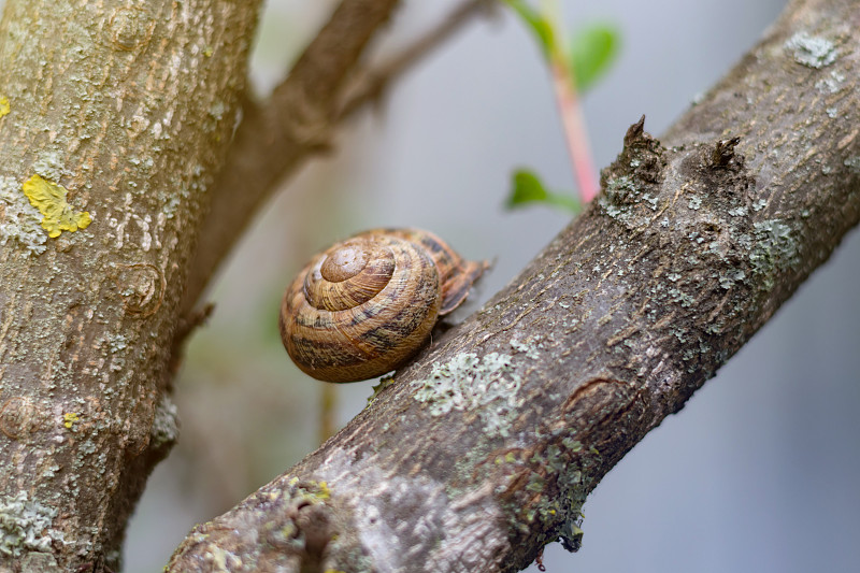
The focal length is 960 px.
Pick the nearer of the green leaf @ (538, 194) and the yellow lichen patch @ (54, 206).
The yellow lichen patch
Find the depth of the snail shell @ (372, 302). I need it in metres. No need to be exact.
0.15 metres
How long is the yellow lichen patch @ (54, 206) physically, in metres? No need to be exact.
0.01 metres
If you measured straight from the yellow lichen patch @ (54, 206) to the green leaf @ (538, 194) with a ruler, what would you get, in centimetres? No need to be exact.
10 centimetres
